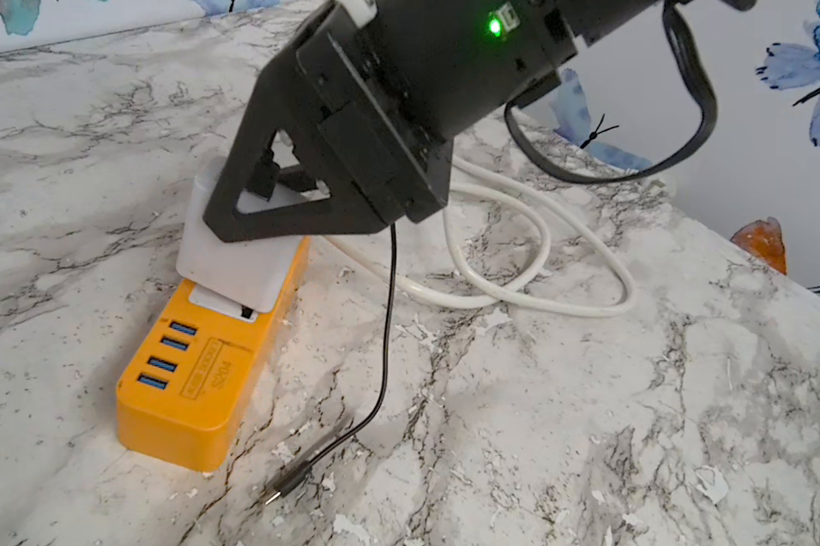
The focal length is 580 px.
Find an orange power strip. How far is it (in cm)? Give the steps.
Position in the image: (201, 357)
Opposite edges: (157, 319), (263, 364)
Size in pixels = sqrt((263 - 157)^2 + (364 - 319)^2) = 115 px
Actual size ≈ 5.1 cm
Depth = focal length * actual size / size in pixels = 580 * 5.1 / 115 = 25.7 cm
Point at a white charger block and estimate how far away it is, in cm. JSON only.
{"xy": [241, 271], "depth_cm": 25.7}
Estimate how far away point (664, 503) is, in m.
0.322
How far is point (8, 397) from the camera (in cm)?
25.7
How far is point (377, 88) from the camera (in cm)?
17.4
